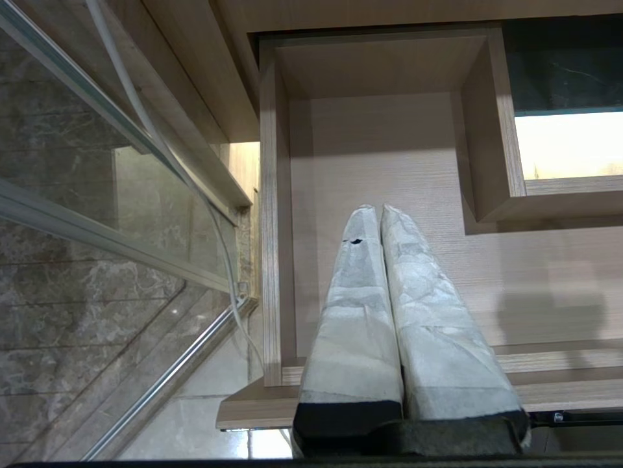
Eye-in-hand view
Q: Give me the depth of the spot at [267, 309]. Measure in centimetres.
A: roughly 43.0 cm
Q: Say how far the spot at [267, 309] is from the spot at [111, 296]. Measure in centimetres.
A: roughly 53.2 cm
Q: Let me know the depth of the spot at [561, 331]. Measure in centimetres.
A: roughly 52.5 cm
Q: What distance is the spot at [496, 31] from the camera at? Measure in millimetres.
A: roughly 489 mm
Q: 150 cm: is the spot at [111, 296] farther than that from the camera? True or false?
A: false
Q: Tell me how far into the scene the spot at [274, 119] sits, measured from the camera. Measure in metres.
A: roughly 0.477 m
